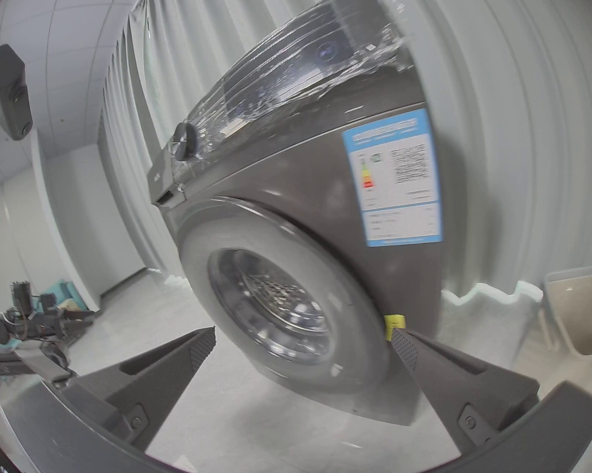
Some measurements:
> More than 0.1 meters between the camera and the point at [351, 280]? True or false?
true
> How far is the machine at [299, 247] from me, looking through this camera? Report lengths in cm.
From the viewpoint of this photo, the machine at [299, 247] is 23.0 centimeters away.
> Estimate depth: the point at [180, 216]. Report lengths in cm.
The depth of the point at [180, 216] is 37.4 centimeters.
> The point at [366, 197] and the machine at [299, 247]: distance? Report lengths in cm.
Going straight from the point at [366, 197] to the machine at [299, 247] covers 10.3 centimeters.
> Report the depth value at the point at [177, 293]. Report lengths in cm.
The distance from the camera to the point at [177, 293] is 174.8 centimeters.
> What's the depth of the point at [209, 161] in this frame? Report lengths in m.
The point at [209, 161] appears at a camera distance of 0.236 meters.
